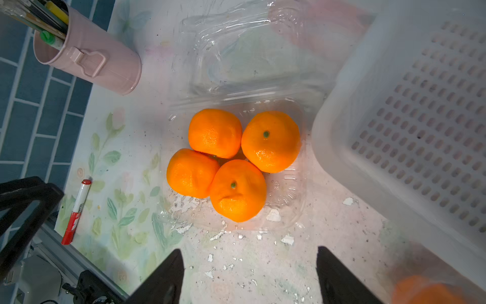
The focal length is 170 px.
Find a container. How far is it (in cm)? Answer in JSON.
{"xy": [93, 57], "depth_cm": 28.0}
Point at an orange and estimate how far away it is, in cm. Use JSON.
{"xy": [238, 186], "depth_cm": 20.9}
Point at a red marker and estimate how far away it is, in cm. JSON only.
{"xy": [66, 241], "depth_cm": 38.3}
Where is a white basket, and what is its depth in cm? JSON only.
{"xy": [399, 130], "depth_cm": 21.4}
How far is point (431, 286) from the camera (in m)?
0.16
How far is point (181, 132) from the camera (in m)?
0.32
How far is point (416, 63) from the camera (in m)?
0.21
